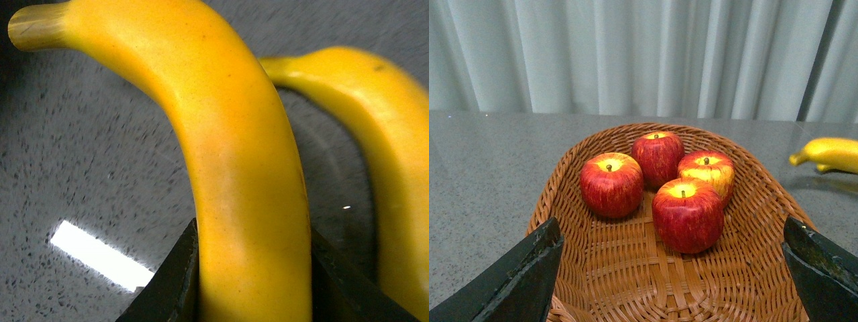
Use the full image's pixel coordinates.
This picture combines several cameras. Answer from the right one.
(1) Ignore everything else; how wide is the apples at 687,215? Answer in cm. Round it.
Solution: 7 centimeters.
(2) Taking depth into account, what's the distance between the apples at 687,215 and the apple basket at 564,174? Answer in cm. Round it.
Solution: 14 centimeters.
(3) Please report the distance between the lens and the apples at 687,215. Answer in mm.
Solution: 239 millimeters.
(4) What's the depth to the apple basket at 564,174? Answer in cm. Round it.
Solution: 30 centimeters.
